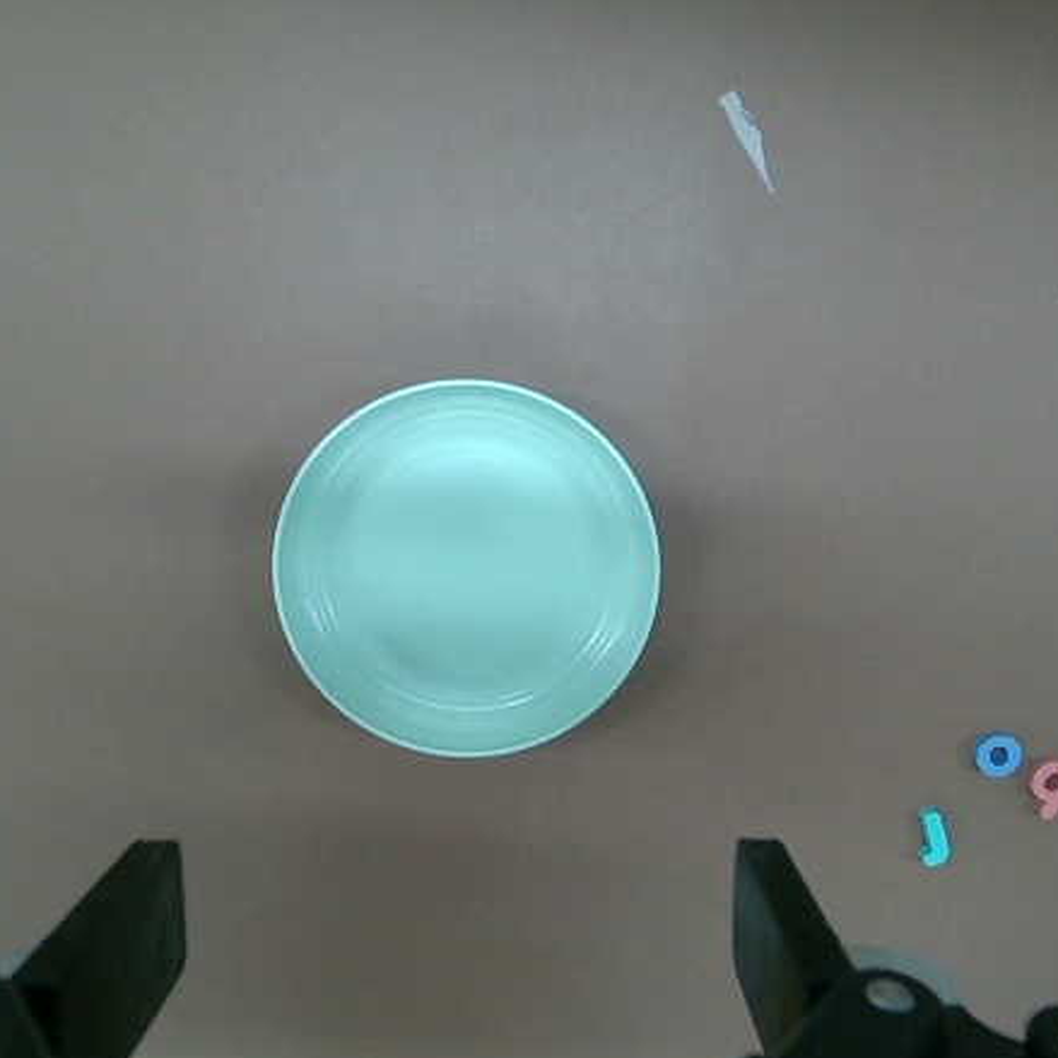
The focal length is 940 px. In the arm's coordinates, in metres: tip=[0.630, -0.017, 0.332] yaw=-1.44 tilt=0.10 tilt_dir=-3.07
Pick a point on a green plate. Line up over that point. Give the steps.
Green plate: pixel (468, 543)
Going straight down, the gripper lands at: (504, 505)
Offset right in the picture ≈ -0.019 m
Offset up in the picture ≈ -0.020 m
Picture right, in the arm's axes = (cos(yaw), sin(yaw)) = (cos(-1.44), sin(-1.44)) = (0.130, -0.991)
Picture up, in the arm's axes = (-sin(yaw), cos(yaw)) = (0.991, 0.130)
Move = offset right · picture right + offset up · picture up = -0.019 · (0.130, -0.991) + (-0.020) · (0.991, 0.130) = (-0.022, 0.016) m
New position = tip + move = (0.630, -0.017) + (-0.022, 0.016) = (0.608, -0.001) m
Distance to move = √((-0.022)² + 0.016²) = 0.027 m
Lined up to begin with (within 0.02 m)? 0.027 ≥ 0.02, so no
